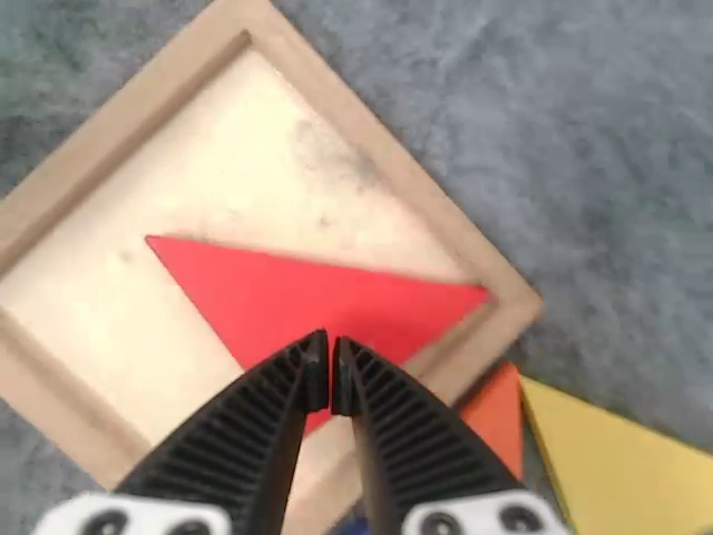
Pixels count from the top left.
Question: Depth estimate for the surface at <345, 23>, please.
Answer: About 14.7 centimetres

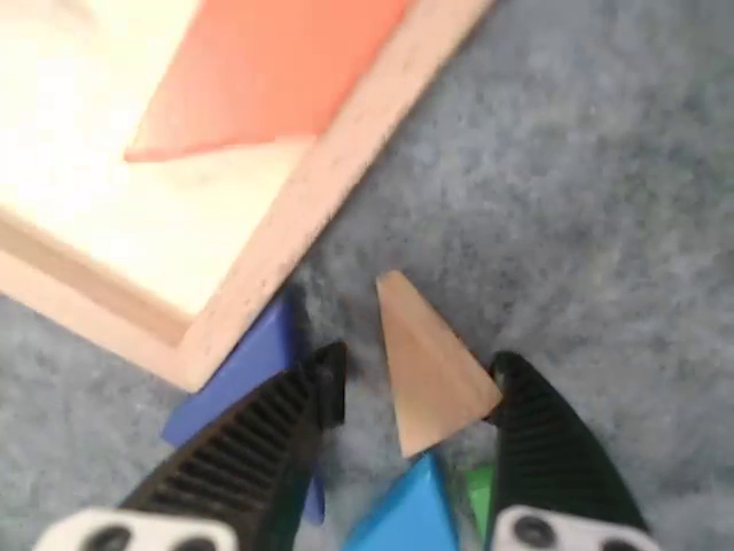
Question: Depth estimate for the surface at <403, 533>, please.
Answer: About 13.0 centimetres

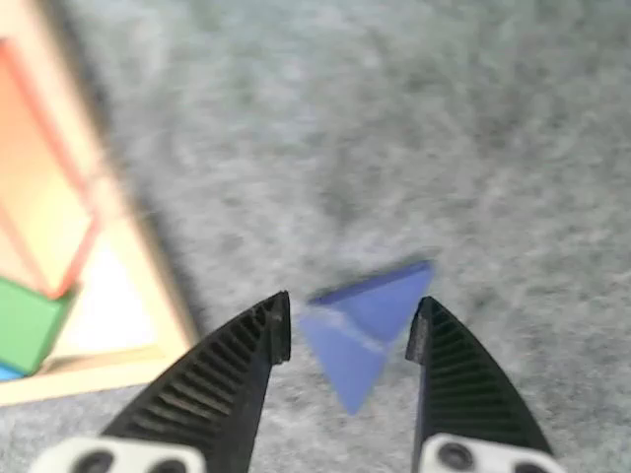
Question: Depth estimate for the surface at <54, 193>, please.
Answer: About 12.5 centimetres

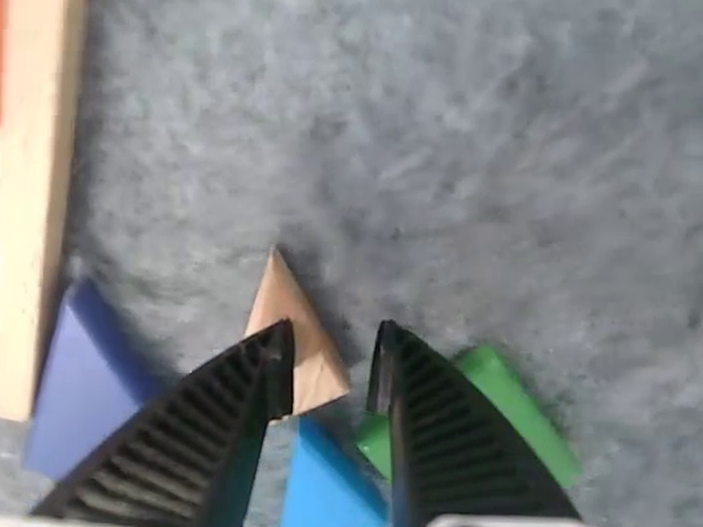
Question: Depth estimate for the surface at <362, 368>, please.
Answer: About 13.1 centimetres

